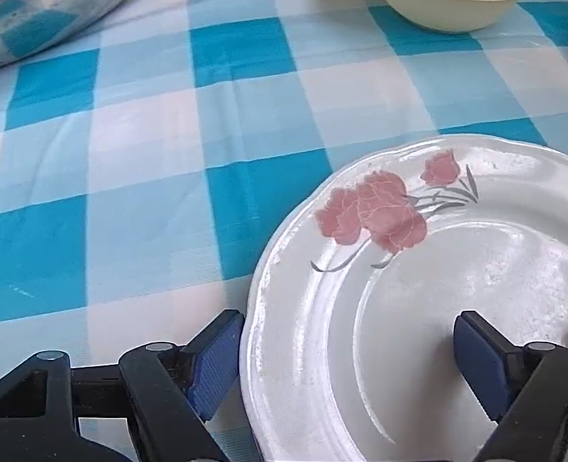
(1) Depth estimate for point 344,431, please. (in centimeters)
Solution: 14.2 cm
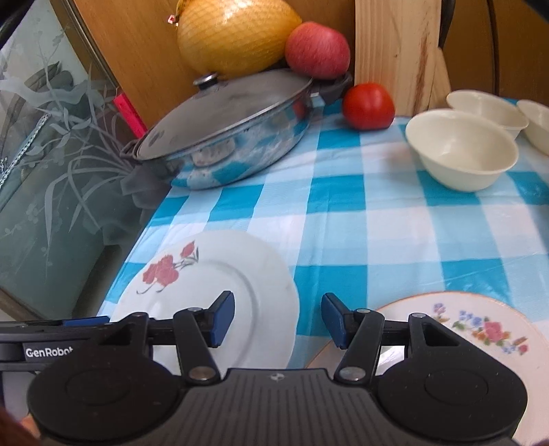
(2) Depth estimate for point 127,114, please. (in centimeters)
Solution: 58.2 cm
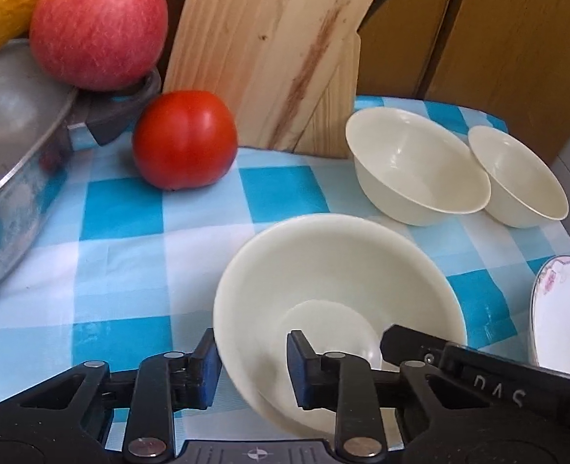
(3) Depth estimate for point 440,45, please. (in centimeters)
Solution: 33.4 cm
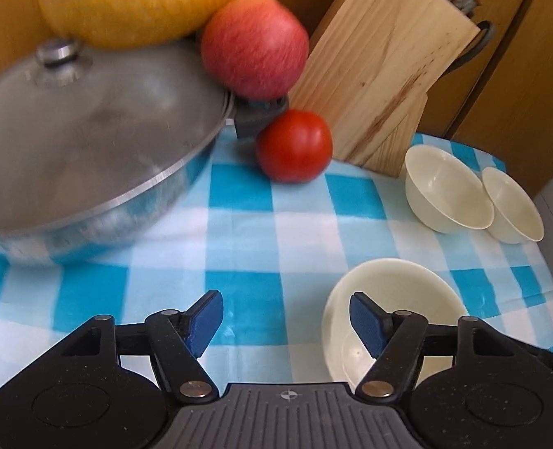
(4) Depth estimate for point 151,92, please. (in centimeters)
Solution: 17.9 cm
